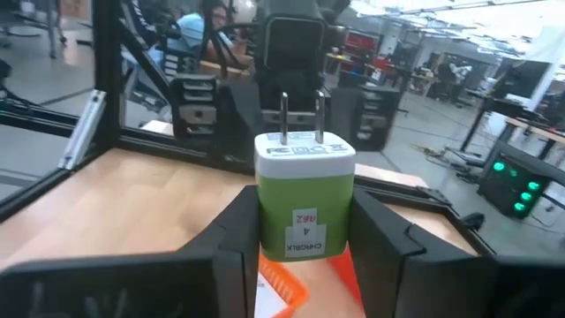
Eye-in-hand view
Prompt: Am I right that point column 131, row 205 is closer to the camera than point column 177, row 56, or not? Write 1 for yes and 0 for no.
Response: 1

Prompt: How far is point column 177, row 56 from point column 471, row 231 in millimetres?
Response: About 1737 millimetres apart.

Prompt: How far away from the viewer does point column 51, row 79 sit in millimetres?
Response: Approximately 2877 millimetres.

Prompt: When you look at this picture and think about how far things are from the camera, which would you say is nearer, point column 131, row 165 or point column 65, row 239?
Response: Point column 65, row 239 is in front.

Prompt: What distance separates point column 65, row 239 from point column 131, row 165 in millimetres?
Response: Around 201 millimetres, point to point.

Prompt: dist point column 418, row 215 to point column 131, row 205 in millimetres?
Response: I get 543 millimetres.

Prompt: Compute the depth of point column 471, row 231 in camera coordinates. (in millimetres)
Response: Approximately 562 millimetres.

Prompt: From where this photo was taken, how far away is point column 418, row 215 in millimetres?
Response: 602 millimetres or so.

